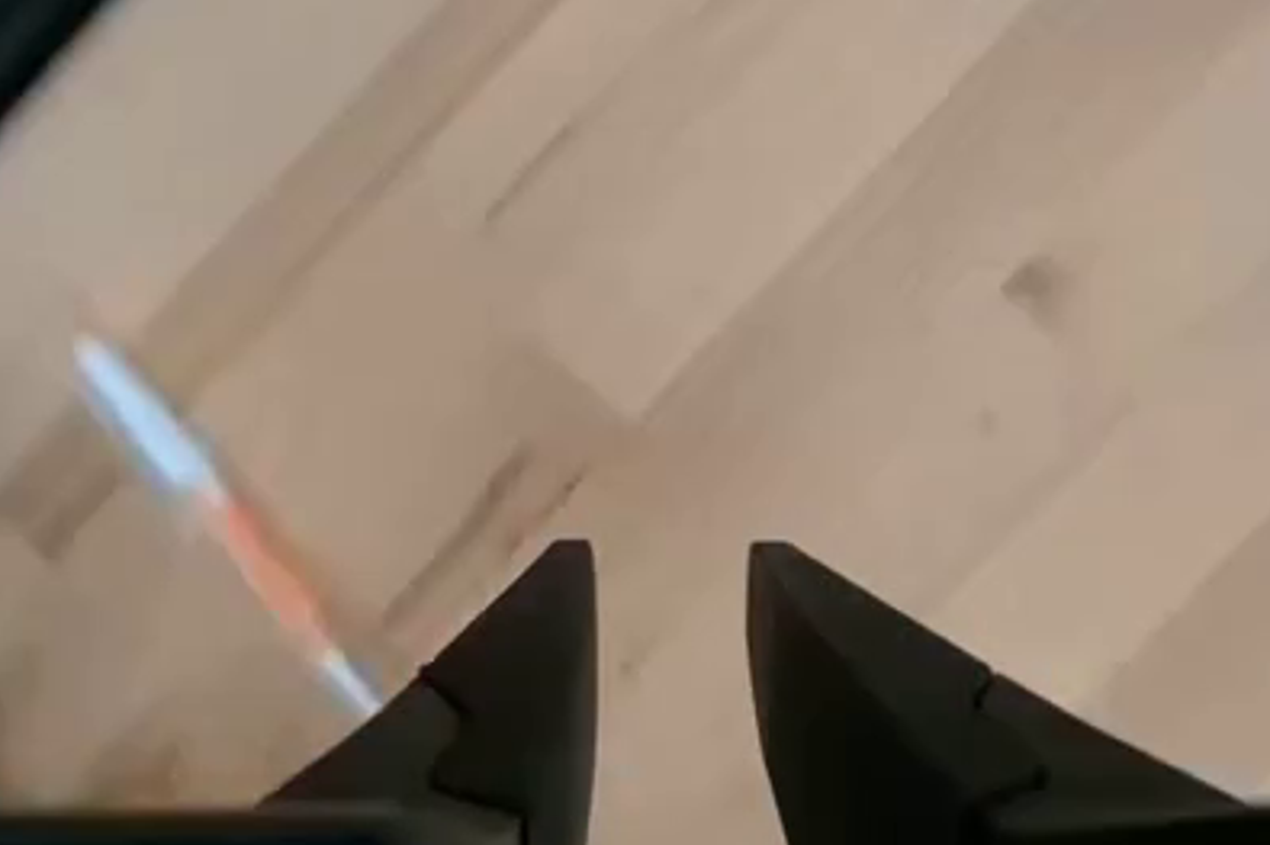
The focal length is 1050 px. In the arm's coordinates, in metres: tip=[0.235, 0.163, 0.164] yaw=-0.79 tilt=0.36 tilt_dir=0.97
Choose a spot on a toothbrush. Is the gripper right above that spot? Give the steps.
Toothbrush: pixel (172, 454)
Going straight down, the gripper lands at: (668, 474)
Error right in the image ~ -0.140 m
Error up in the image ~ 0.004 m
Image right, in the arm's axes = (cos(yaw), sin(yaw)) = (cos(-0.79), sin(-0.79)) = (0.704, -0.710)
Image up, in the arm's axes = (-sin(yaw), cos(yaw)) = (0.710, 0.704)
Move = error right * image right + error up * image up = -0.140 * (0.704, -0.710) + 0.004 * (0.710, 0.704) = (-0.096, 0.102) m
Target = tip + move = (0.235, 0.163) + (-0.096, 0.102) = (0.139, 0.265) m
Distance to move = sqrt((-0.096)**2 + 0.102**2) = 0.140 m
Lined up (within 0.02 m)? 0.140 >= 0.02, so no
